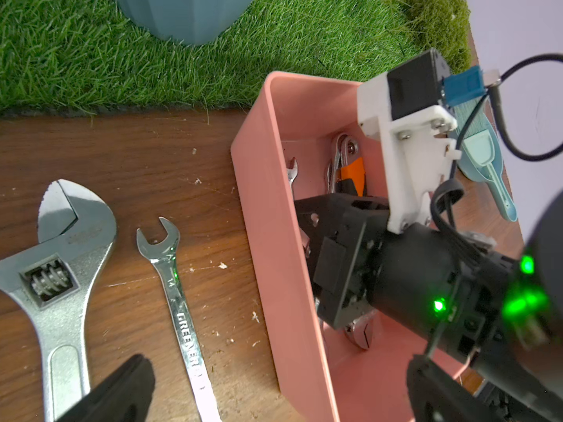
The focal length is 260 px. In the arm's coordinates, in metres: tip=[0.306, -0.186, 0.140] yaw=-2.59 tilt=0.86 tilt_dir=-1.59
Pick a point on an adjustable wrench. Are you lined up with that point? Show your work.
Adjustable wrench: pixel (49, 275)
Spot straight below the gripper: (189, 310)
Offset right in the image: about -0.084 m
Offset up in the image: about 0.025 m
Image right, in the arm's axes = (cos(yaw), sin(yaw)) = (cos(-2.59), sin(-2.59)) = (-0.852, -0.524)
Image up, in the arm's axes = (-sin(yaw), cos(yaw)) = (0.524, -0.852)
Move = offset right * image right + offset up * image up = -0.084 * (-0.852, -0.524) + 0.025 * (0.524, -0.852) = (0.085, 0.023) m
Target = tip + move = (0.306, -0.186) + (0.085, 0.023) = (0.391, -0.163) m
Length of the move = sqrt(0.085^2 + 0.023^2) = 0.088 m
Lined up (within 0.02 m)? 0.088 >= 0.02, so no
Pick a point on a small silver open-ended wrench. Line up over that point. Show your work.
Small silver open-ended wrench: pixel (159, 253)
Spot straight below the gripper: (189, 310)
Offset right in the image: about -0.025 m
Offset up in the image: about 0.038 m
Image right, in the arm's axes = (cos(yaw), sin(yaw)) = (cos(-2.59), sin(-2.59)) = (-0.852, -0.524)
Image up, in the arm's axes = (-sin(yaw), cos(yaw)) = (0.524, -0.852)
Move = offset right * image right + offset up * image up = -0.025 * (-0.852, -0.524) + 0.038 * (0.524, -0.852) = (0.041, -0.019) m
Target = tip + move = (0.306, -0.186) + (0.041, -0.019) = (0.347, -0.205) m
Length of the move = sqrt(0.041^2 + (-0.019)^2) = 0.045 m
Already lined up (within 0.02 m)? 0.045 >= 0.02, so no
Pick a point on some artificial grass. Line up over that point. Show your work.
Artificial grass: pixel (18, 36)
Spot straight below the gripper: (189, 310)
Offset right in the image: about -0.116 m
Offset up in the image: about 0.157 m
Image right, in the arm's axes = (cos(yaw), sin(yaw)) = (cos(-2.59), sin(-2.59)) = (-0.852, -0.524)
Image up, in the arm's axes = (-sin(yaw), cos(yaw)) = (0.524, -0.852)
Move = offset right * image right + offset up * image up = -0.116 * (-0.852, -0.524) + 0.157 * (0.524, -0.852) = (0.181, -0.073) m
Target = tip + move = (0.306, -0.186) + (0.181, -0.073) = (0.487, -0.259) m
Length of the move = sqrt(0.181^2 + (-0.073)^2) = 0.195 m
Already lined up (within 0.02 m)? 0.195 >= 0.02, so no
